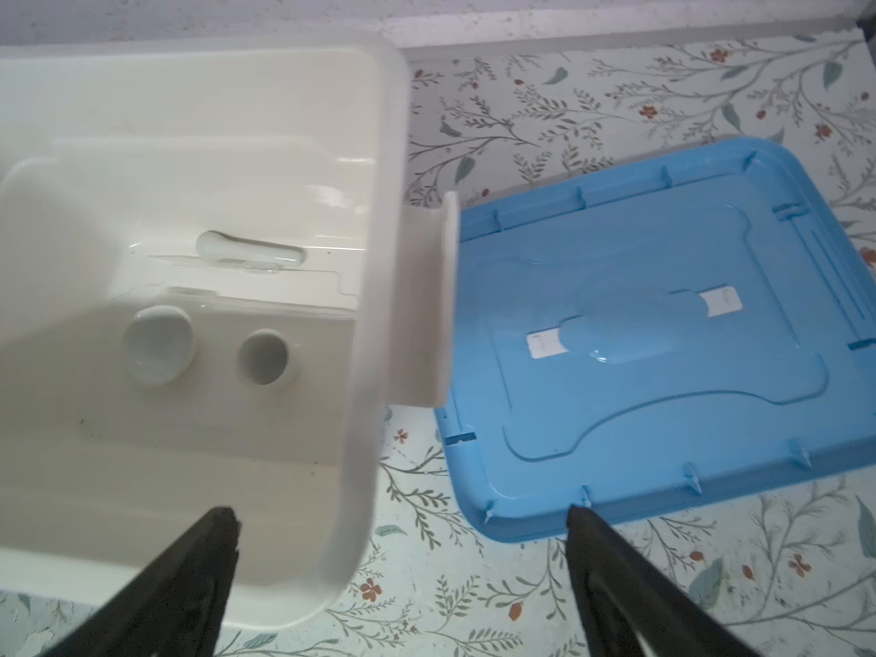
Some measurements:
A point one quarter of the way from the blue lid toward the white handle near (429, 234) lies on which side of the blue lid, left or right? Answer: left
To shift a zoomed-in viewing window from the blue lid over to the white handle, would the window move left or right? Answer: left
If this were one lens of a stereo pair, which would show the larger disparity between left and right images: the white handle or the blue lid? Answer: the white handle
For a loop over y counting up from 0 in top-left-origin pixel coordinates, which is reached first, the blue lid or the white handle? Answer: the white handle
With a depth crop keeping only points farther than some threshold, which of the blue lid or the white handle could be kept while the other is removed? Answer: the blue lid
